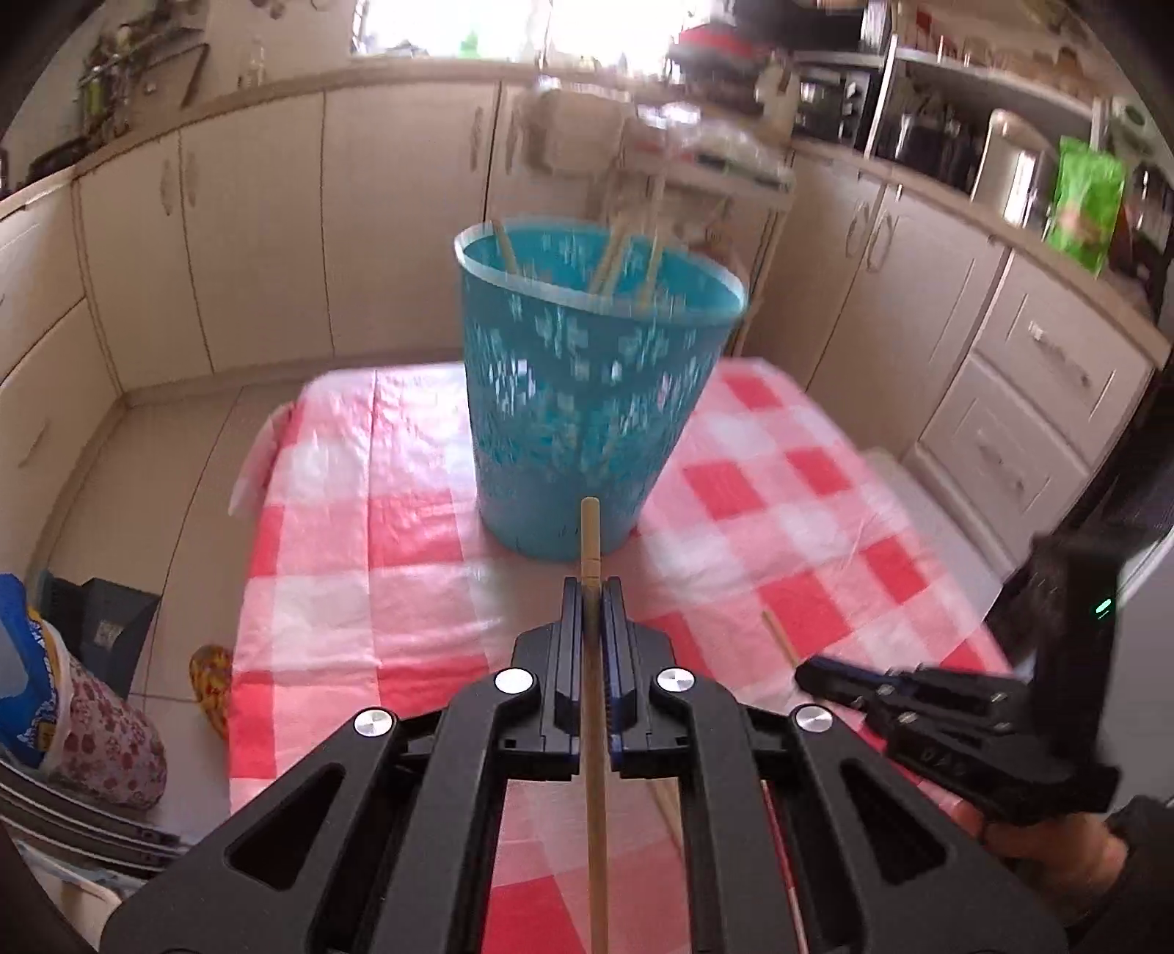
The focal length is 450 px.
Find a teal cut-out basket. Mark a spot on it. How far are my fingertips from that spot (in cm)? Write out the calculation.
Where the fingertips would meet: pixel (582, 594), depth ≈ 13.1 cm
Teal cut-out basket: pixel (585, 389), depth ≈ 17.1 cm
Ahead = object depth − fingertip depth = 17.1 − 13.1 = 4.0 cm
Right of the fingertips ≈ 0.1 cm
Down from the fingertips ≈ -6.8 cm
Total distance = √(ahead² + right² + down²) = √(4.0² + 0.1² + (-6.8)²) = 7.9 cm
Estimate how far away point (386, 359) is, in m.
1.062
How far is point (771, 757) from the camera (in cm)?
6.4
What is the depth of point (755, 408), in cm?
41.8
